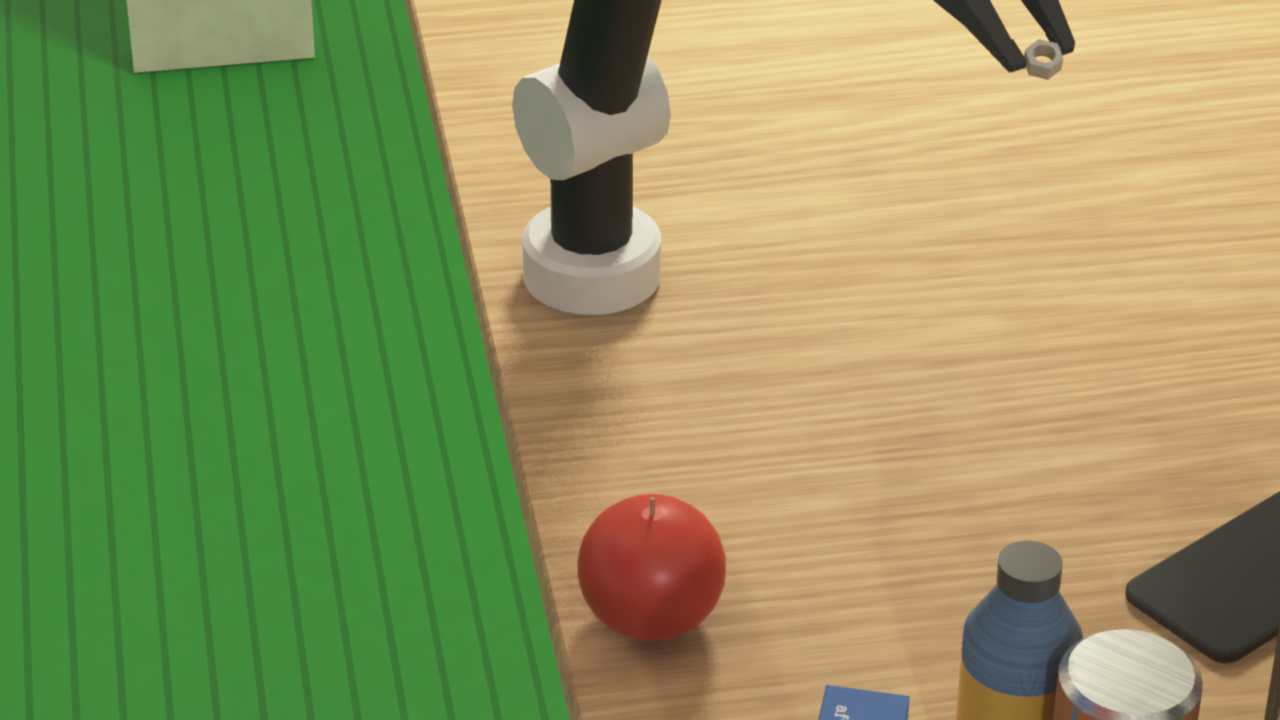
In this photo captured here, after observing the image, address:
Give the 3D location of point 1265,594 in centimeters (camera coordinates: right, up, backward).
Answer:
(33.1, -12.4, -168.9)

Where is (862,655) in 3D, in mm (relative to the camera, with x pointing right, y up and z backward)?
(116, -154, -1661)

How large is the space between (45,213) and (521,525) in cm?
71.2

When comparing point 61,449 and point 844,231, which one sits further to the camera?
point 61,449

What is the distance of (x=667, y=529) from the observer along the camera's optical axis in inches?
64.29

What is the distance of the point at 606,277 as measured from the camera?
188.4cm

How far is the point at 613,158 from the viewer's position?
185.9 cm

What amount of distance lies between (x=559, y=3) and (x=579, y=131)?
0.397 meters

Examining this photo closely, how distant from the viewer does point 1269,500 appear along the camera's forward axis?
1.753m

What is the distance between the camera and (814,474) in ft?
5.849

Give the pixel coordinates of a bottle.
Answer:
[1016,639]

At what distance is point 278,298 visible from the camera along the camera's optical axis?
10.378ft

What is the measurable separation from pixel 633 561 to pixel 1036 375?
1.128 feet

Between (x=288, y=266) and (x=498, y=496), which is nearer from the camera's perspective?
(x=498, y=496)

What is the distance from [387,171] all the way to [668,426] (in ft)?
5.172

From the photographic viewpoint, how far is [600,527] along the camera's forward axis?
164.5cm

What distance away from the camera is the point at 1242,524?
173.6 centimetres

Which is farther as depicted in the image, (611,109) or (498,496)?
(498,496)
